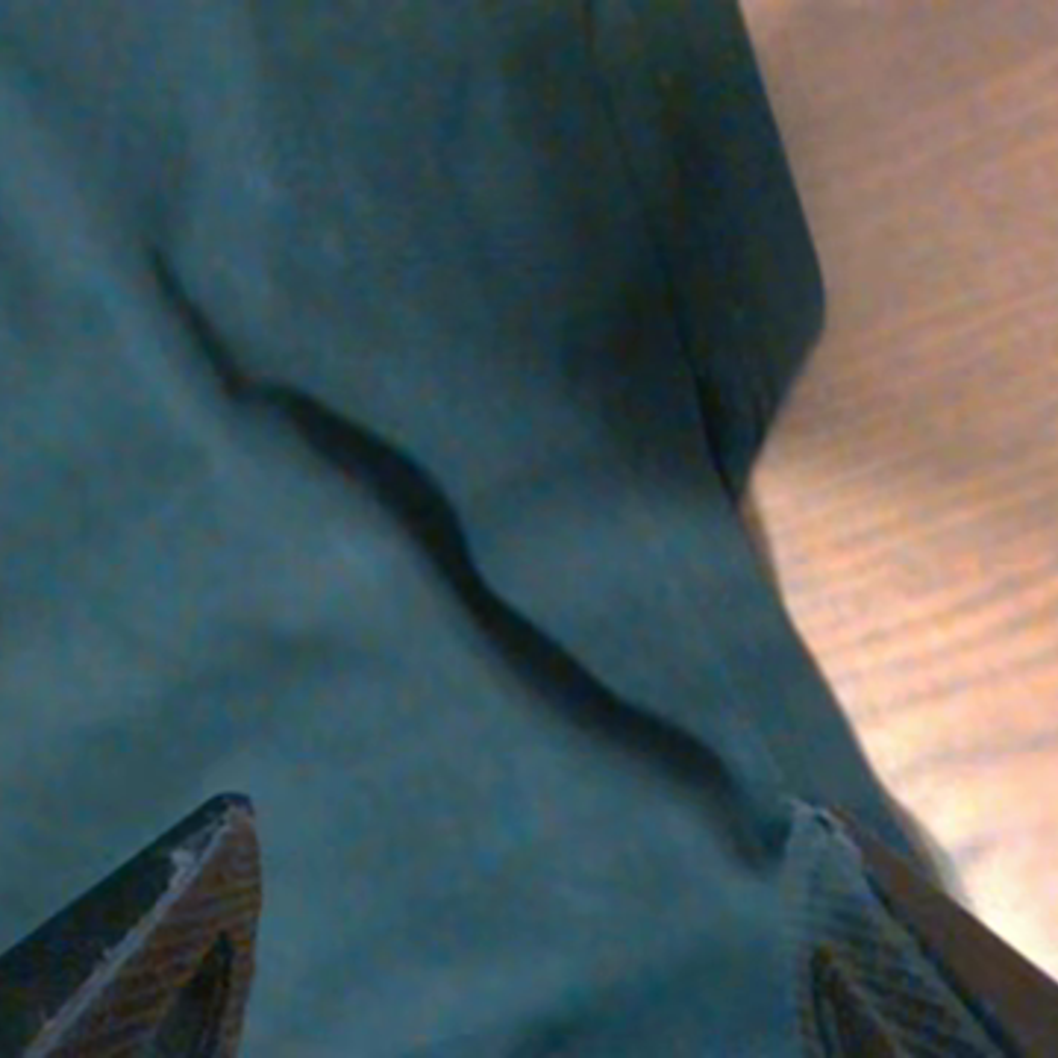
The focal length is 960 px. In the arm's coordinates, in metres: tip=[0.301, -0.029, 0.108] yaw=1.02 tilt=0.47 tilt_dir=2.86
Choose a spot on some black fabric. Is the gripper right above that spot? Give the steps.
Black fabric: pixel (201, 339)
Going straight down, the gripper lands at: (598, 695)
Error right in the image ~ -0.095 m
Error up in the image ~ 0.082 m
Image right, in the arm's axes = (cos(yaw), sin(yaw)) = (cos(1.02), sin(1.02)) = (0.523, 0.852)
Image up, in the arm's axes = (-sin(yaw), cos(yaw)) = (-0.852, 0.523)
Move = error right * image right + error up * image up = -0.095 * (0.523, 0.852) + 0.082 * (-0.852, 0.523) = (-0.120, -0.038) m
Target = tip + move = (0.301, -0.029) + (-0.120, -0.038) = (0.181, -0.067) m
Length of the move = sqrt((-0.120)**2 + (-0.038)**2) = 0.126 m
Lined up (within 0.02 m)? 0.126 >= 0.02, so no
